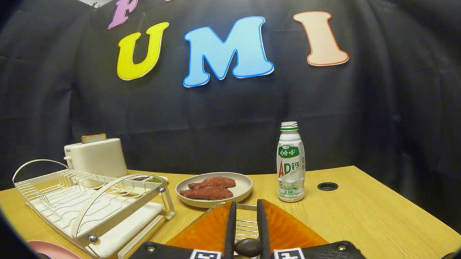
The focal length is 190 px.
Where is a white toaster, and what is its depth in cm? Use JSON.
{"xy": [95, 158], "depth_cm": 44.0}
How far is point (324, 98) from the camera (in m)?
0.58
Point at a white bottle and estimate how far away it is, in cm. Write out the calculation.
Pixel: (289, 151)
Edge pixels: (276, 161), (304, 161)
Apparent size = 304 - 276 = 28 px
Real size ≈ 5.7 cm
Depth = focal length × real size / apparent size = 190 × 5.7 / 28 = 38.7 cm
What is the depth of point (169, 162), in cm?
67.0
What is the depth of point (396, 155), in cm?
54.9
